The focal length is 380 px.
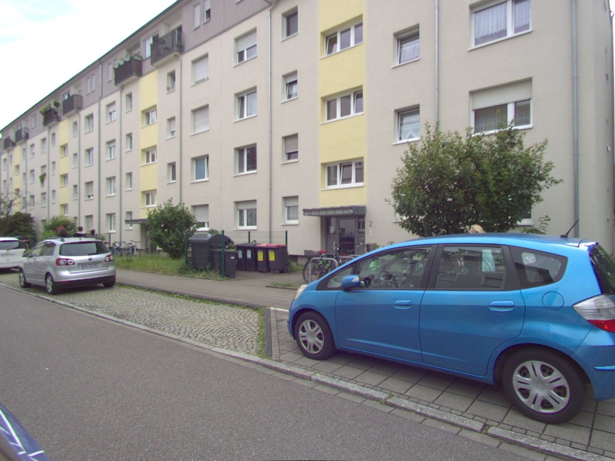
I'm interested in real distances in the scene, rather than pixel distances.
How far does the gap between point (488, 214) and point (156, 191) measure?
21547 millimetres

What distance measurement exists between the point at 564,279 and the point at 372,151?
11.4m

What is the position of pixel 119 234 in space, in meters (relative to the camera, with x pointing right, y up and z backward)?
(-13.65, -0.27, -27.92)

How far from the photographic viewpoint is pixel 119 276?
1434 cm

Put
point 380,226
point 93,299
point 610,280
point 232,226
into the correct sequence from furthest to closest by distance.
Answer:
point 232,226 > point 380,226 > point 93,299 > point 610,280

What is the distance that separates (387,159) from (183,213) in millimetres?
10030

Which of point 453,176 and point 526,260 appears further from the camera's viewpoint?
point 453,176

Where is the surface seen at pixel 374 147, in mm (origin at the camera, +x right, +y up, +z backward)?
(2532, 3038, -14341)

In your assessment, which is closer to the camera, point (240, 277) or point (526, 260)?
point (526, 260)

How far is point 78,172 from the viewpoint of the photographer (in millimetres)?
33337

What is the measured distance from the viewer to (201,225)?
62.8 ft

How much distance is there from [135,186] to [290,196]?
1473 centimetres

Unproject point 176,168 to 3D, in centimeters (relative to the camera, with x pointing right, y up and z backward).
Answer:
(-797, 365, -2333)

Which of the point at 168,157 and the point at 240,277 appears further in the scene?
the point at 168,157

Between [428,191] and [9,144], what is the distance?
5533 centimetres

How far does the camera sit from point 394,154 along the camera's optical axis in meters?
13.8

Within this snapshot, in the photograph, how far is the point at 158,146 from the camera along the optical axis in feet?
81.1

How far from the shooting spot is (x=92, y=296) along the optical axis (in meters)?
10.4

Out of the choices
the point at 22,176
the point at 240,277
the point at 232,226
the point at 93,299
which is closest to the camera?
the point at 93,299

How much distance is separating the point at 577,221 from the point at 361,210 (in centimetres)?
666

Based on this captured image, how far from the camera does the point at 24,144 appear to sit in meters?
44.4

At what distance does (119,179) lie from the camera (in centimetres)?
2827

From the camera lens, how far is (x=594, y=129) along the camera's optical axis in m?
10.1
